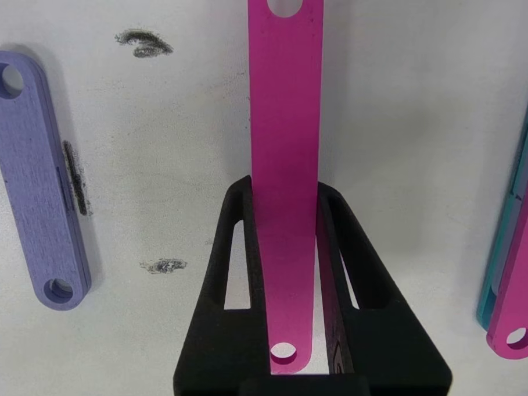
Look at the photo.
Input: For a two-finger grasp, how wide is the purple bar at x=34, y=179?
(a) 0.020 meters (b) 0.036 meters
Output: (a) 0.020 meters
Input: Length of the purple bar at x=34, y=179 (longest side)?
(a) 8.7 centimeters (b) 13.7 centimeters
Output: (a) 8.7 centimeters
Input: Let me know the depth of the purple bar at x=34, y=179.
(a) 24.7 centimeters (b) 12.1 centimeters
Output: (b) 12.1 centimeters
